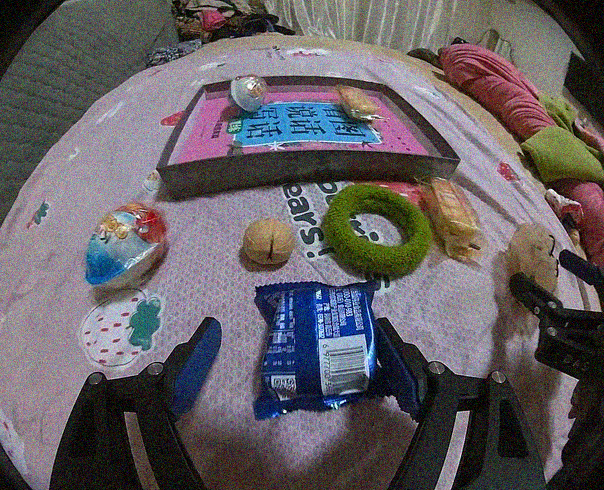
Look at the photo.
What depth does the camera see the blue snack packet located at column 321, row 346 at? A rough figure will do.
about 10 cm

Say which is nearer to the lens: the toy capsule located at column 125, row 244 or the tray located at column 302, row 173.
the toy capsule

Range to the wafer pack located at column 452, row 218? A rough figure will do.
about 14 cm

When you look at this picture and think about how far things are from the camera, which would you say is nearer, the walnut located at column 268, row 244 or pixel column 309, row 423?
pixel column 309, row 423

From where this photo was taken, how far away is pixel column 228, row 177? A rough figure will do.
about 19 cm

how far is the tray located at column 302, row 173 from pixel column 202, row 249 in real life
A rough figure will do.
about 11 cm

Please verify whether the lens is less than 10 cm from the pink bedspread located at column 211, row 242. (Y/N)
N

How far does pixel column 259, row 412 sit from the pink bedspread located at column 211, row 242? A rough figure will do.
about 12 cm

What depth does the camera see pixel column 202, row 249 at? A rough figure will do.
about 16 cm

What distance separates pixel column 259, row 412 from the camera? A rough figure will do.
about 10 cm

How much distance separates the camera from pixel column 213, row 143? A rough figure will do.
about 23 cm

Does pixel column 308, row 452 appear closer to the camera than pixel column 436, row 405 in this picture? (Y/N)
N

